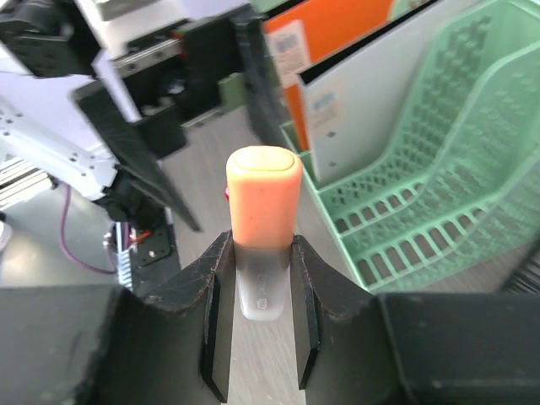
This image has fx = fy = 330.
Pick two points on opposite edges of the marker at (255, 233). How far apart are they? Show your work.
Actual size ≈ 2.4 cm
Edges: (233, 233), (293, 233)
Size in pixels = 293 - 233 = 60 px
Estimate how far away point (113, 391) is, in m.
0.04
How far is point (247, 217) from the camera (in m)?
0.12
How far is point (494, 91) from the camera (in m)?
0.31
